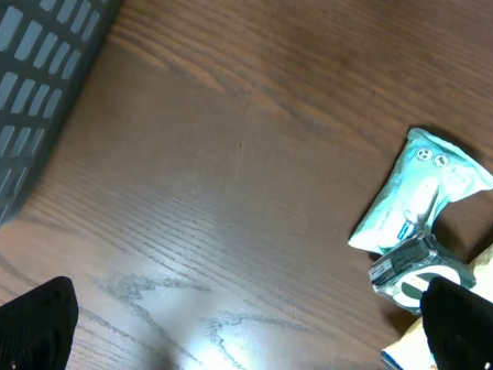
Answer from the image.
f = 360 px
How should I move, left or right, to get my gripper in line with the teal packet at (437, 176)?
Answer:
right
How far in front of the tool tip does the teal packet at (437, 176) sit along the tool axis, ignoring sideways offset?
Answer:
21 centimetres
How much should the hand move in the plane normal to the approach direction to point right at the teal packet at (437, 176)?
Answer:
17 centimetres to the right / 7 centimetres down
